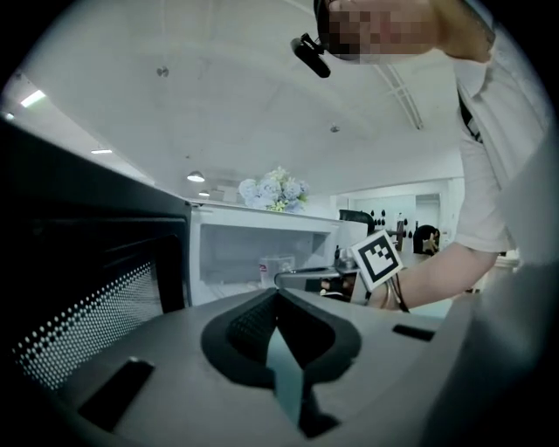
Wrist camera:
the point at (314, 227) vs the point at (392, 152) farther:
The point at (392, 152).
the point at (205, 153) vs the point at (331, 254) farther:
The point at (205, 153).
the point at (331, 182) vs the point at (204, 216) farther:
The point at (331, 182).
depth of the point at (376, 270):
14.8 cm.
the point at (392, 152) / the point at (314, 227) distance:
420.3 cm.
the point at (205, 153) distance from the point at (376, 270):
525.6 cm.
